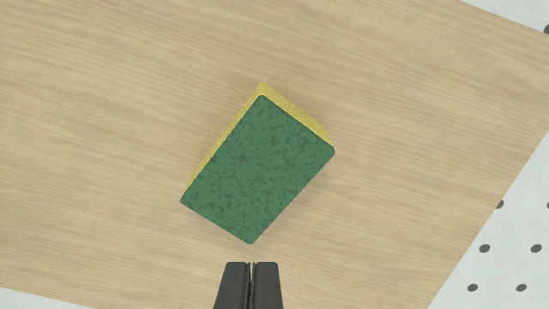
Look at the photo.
Operator: does the sponge near 258,165 sit further than 0.48 m away from the lens
Answer yes or no.
Robot: no
Operator: Depth reading at the surface at 179,117?
Robot: Its depth is about 0.247 m.
Operator: Estimate the distance from the camera to the surface at 251,261.
Robot: It's 0.298 m away.
Operator: Estimate depth: the surface at 386,155.
Robot: Maybe 0.259 m.
